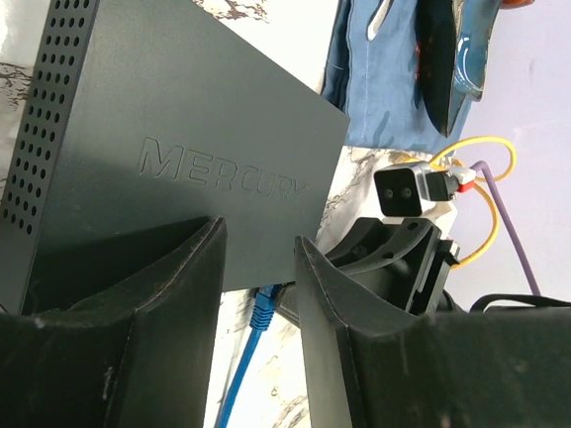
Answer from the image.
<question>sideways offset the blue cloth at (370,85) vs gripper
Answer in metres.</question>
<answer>right by 0.078</answer>
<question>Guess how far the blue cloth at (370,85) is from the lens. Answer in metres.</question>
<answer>0.273</answer>
